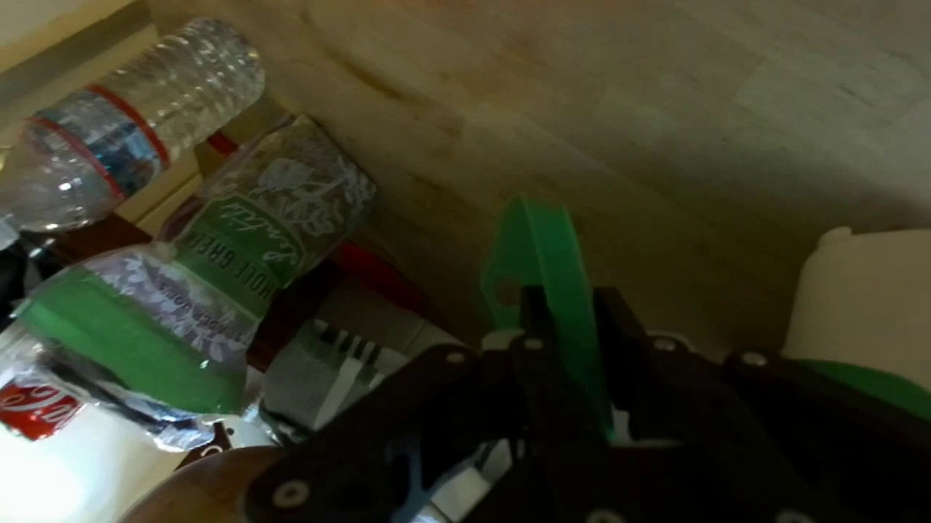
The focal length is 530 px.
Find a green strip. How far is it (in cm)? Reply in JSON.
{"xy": [78, 311], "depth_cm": 29.9}
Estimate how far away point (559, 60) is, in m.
0.263
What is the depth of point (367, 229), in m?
0.475
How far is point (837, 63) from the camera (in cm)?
20.7
